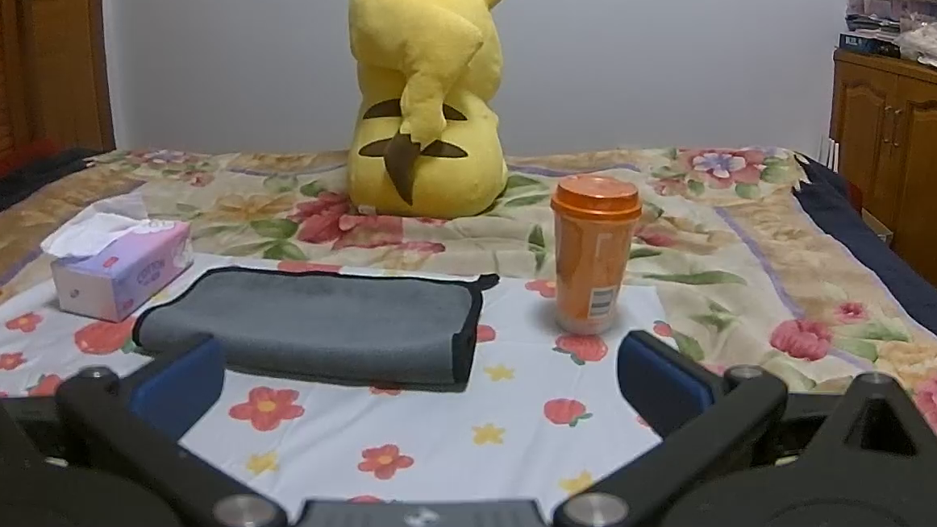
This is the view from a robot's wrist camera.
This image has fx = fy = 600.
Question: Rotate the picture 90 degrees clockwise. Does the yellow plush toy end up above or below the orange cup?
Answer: above

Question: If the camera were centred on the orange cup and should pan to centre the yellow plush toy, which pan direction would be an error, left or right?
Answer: right

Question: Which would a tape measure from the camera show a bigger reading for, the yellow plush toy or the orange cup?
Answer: the yellow plush toy

